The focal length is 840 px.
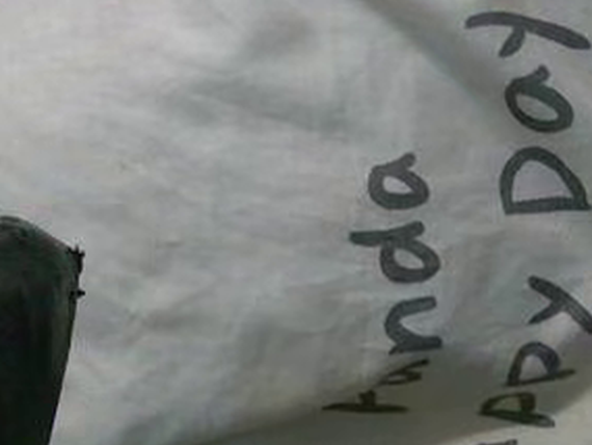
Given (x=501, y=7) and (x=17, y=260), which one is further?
(x=501, y=7)

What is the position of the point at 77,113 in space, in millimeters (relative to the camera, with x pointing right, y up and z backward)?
(-58, 29, -225)

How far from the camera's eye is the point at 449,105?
0.21 m

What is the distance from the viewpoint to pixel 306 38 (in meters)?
0.22

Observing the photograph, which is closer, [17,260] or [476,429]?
[17,260]

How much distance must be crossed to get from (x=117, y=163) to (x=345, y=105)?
2.41 inches

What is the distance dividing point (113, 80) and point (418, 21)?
0.267 feet

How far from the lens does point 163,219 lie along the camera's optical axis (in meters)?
0.22

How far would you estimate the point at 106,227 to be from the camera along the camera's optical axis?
0.22 metres

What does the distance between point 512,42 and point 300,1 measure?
0.06m

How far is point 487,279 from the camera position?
0.715ft

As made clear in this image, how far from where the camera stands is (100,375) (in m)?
0.22

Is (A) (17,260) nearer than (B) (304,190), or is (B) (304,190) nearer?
(A) (17,260)

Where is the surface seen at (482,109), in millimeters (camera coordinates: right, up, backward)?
(47, 29, -215)

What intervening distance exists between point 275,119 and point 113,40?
0.05 metres

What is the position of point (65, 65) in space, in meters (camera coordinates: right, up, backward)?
(-0.063, 0.043, -0.232)

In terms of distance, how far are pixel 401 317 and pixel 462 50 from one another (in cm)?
6.9

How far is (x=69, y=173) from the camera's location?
0.22 meters

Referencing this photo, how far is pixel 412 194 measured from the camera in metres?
0.21

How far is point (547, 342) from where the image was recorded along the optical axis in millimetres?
224

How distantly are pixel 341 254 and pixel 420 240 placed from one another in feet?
0.07
